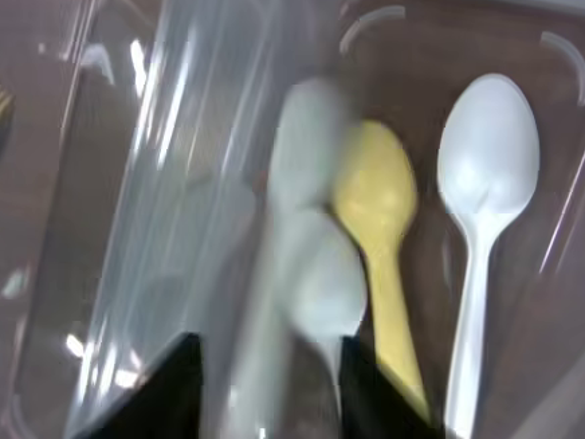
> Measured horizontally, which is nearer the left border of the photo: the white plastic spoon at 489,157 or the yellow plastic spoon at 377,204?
the yellow plastic spoon
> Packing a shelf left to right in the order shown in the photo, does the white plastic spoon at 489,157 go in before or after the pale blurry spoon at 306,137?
after
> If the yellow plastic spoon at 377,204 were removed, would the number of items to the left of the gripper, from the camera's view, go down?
no
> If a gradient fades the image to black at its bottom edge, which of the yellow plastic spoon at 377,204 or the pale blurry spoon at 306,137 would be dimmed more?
the yellow plastic spoon
